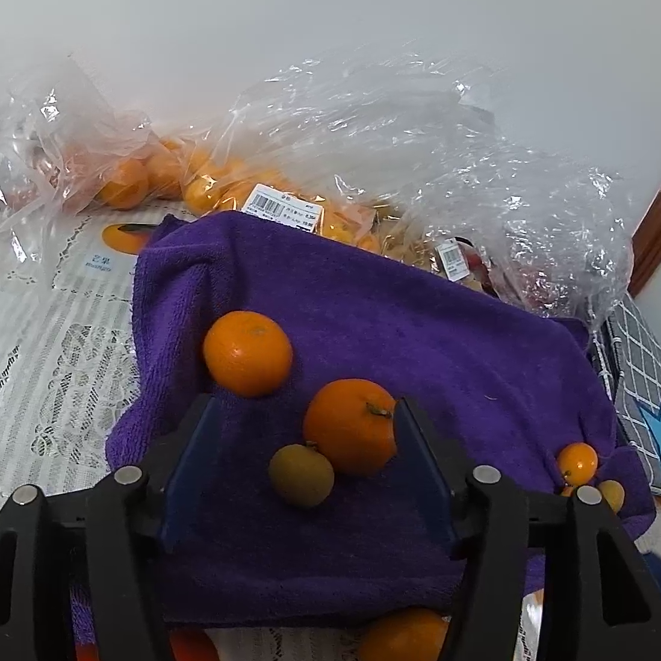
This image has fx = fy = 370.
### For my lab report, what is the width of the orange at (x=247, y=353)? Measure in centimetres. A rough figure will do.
4

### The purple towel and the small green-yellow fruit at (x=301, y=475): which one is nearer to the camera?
small green-yellow fruit

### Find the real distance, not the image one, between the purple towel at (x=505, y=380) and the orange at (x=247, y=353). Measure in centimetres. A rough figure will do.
20

